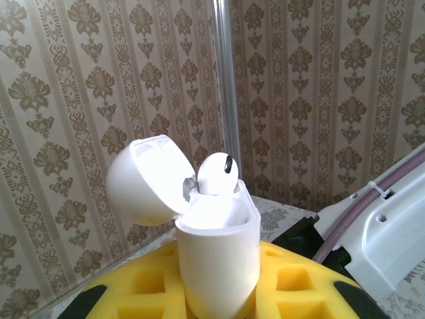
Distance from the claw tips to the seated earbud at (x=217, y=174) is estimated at 30 mm.
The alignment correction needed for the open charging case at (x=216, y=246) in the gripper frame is 1 mm to the left and 30 mm up.
